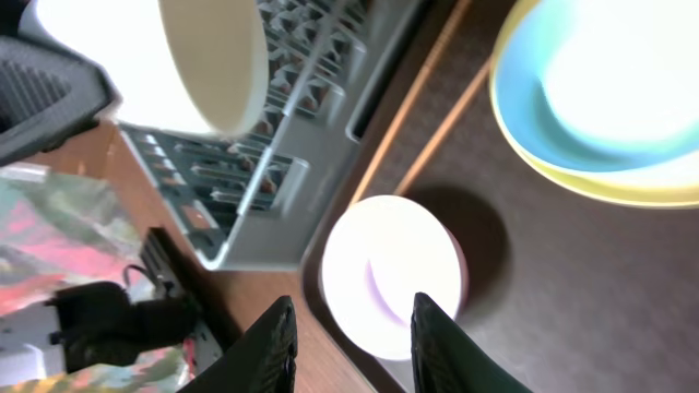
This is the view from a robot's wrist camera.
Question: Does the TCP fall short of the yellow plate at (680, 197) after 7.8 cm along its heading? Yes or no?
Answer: yes

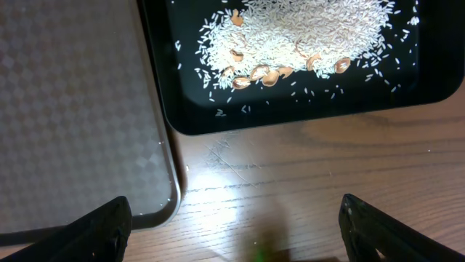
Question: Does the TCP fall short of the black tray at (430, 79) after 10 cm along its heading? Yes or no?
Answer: yes

